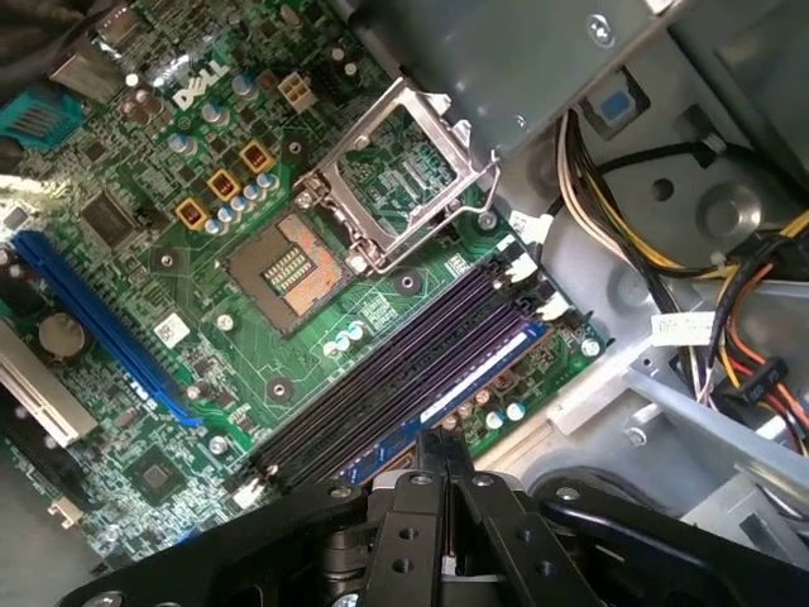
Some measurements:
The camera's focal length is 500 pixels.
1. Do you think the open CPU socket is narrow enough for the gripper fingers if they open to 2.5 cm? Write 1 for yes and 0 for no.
0
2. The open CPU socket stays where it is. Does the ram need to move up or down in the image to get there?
up
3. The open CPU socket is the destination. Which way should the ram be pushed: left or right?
left
